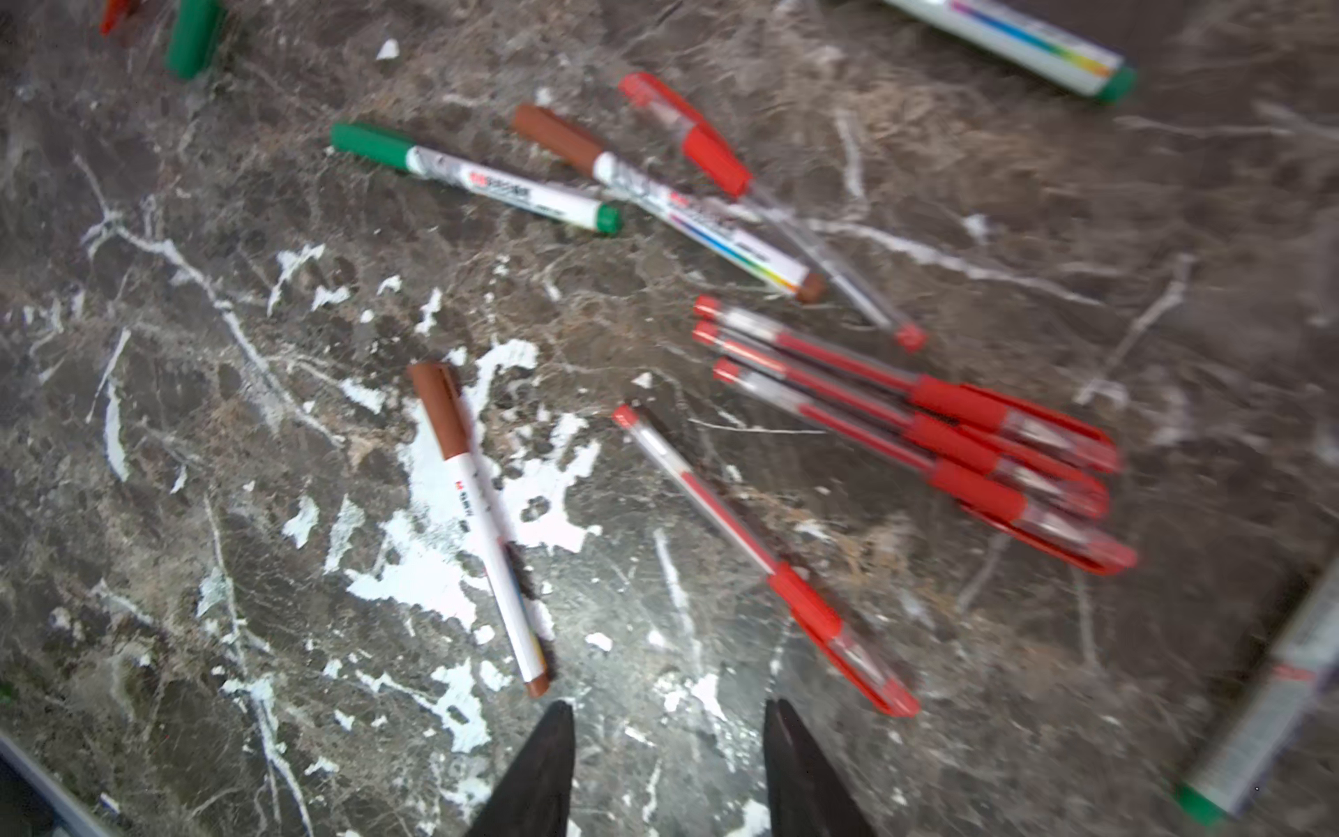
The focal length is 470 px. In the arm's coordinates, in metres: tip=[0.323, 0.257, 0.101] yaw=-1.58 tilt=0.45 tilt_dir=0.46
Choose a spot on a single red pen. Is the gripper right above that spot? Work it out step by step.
Single red pen: at (761, 557)
Spot straight below the gripper: (711, 536)
Error right in the picture ≈ 0.019 m
Error up in the picture ≈ -0.004 m
Picture right, in the arm's axes = (cos(yaw), sin(yaw)) = (cos(-1.58), sin(-1.58)) = (-0.009, -1.000)
Picture up, in the arm's axes = (-sin(yaw), cos(yaw)) = (1.000, -0.009)
Move = error right * picture right + error up * picture up = 0.019 * (-0.009, -1.000) + (-0.004) * (1.000, -0.009) = (-0.004, -0.019) m
New position = tip + move = (0.323, 0.257) + (-0.004, -0.019) = (0.319, 0.238) m
Distance to move = sqrt((-0.004)^2 + (-0.019)^2) = 0.019 m
Lined up (within 0.02 m)? 0.019 < 0.02, so yes
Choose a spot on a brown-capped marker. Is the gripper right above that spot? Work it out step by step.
Brown-capped marker: at (471, 508)
Spot straight below the gripper: (711, 536)
Error right in the picture ≈ -0.101 m
Error up in the picture ≈ 0.009 m
Picture right, in the arm's axes = (cos(yaw), sin(yaw)) = (cos(-1.58), sin(-1.58)) = (-0.009, -1.000)
Picture up, in the arm's axes = (-sin(yaw), cos(yaw)) = (1.000, -0.009)
Move = error right * picture right + error up * picture up = -0.101 * (-0.009, -1.000) + 0.009 * (1.000, -0.009) = (0.010, 0.101) m
New position = tip + move = (0.323, 0.257) + (0.010, 0.101) = (0.333, 0.358) m
Distance to move = sqrt(0.010^2 + 0.101^2) = 0.101 m
Lined up (within 0.02 m)? 0.101 >= 0.02, so no
